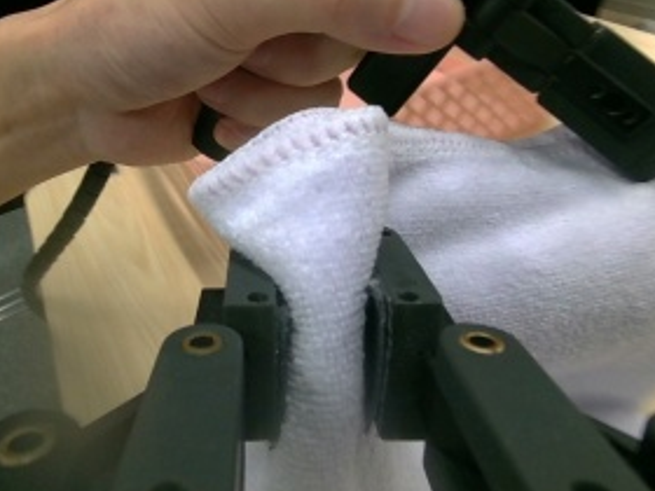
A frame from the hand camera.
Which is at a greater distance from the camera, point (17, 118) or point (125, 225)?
Point (125, 225)
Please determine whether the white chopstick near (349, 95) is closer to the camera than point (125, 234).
White chopstick not found
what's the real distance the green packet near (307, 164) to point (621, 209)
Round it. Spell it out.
Not in the image
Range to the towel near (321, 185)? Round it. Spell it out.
Nine centimetres
